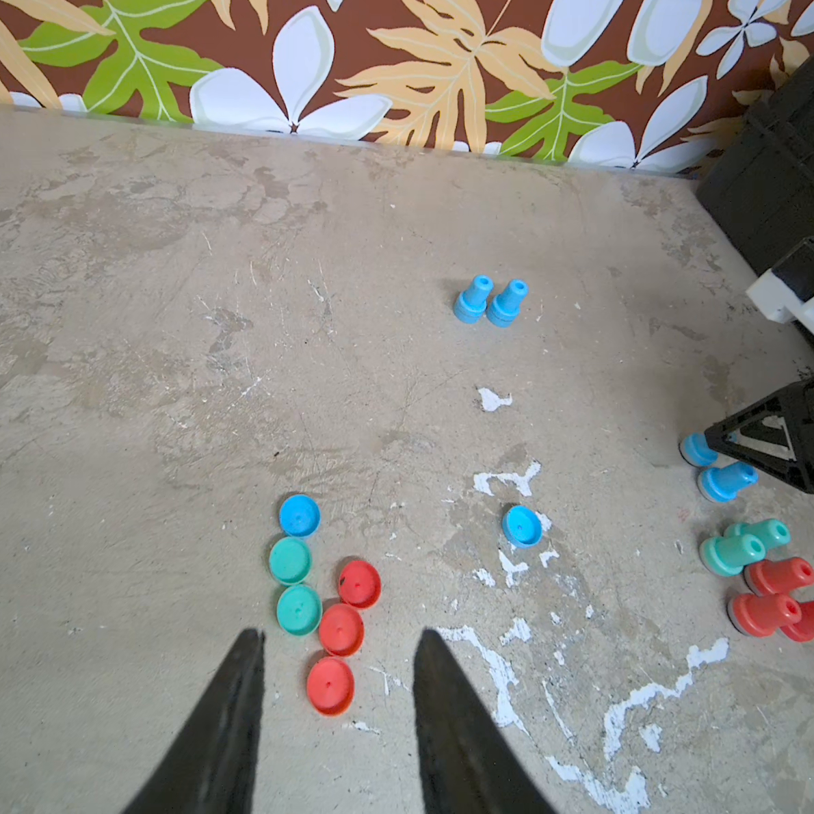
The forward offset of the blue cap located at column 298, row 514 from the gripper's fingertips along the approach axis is 171 mm.
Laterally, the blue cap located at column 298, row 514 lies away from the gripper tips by 28 mm to the left.
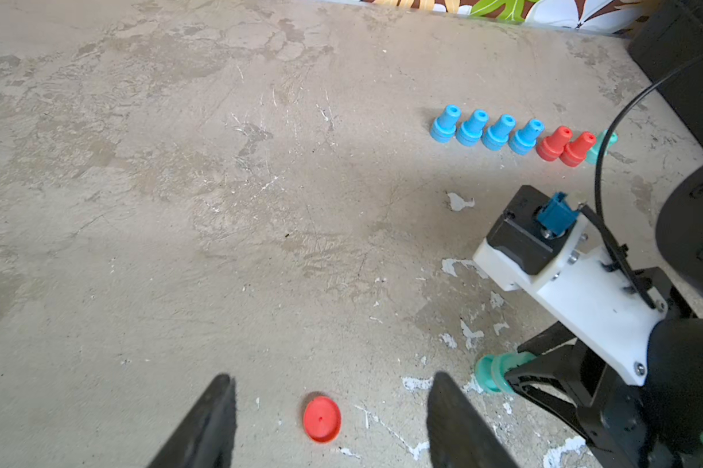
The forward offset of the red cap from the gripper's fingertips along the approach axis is 107 mm.
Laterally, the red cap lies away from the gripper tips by 10 mm to the left.
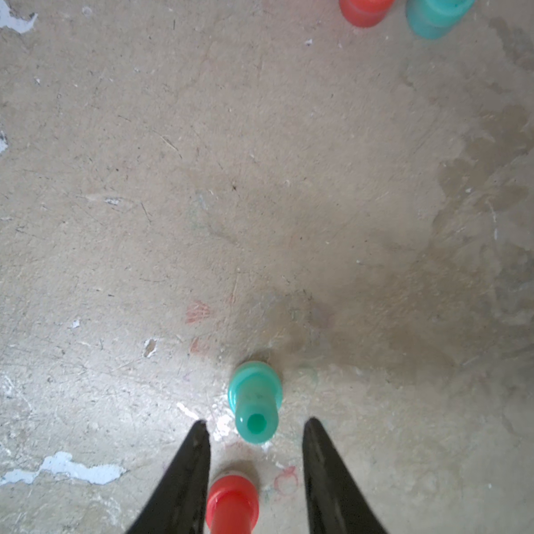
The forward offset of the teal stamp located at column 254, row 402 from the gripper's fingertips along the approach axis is 22 mm.
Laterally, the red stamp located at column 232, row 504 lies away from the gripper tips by 11 mm to the left.
